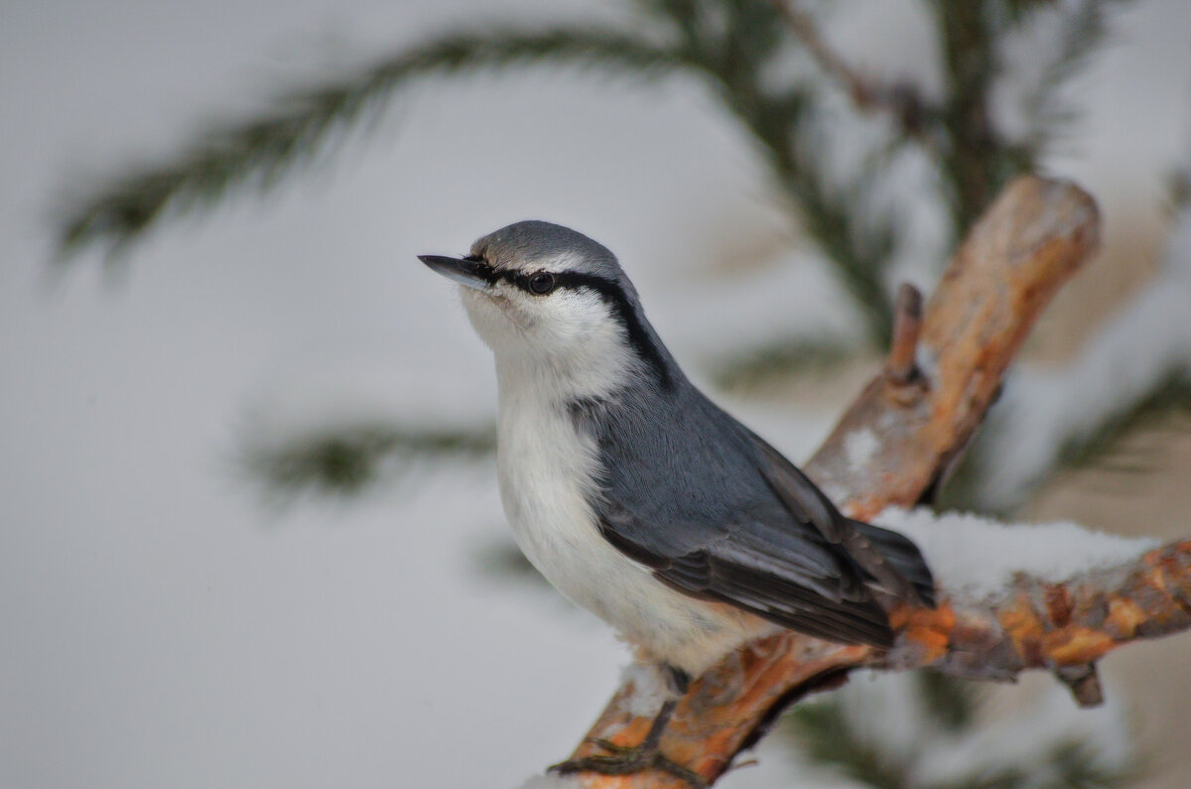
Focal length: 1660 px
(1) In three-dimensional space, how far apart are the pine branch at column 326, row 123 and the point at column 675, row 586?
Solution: 17.4 cm.
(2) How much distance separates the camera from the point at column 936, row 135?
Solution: 53.5 cm.
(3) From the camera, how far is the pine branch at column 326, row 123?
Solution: 48.1 cm.
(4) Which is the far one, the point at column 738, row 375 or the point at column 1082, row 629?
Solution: The point at column 738, row 375.
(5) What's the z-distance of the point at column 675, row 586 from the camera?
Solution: 41.3 cm.
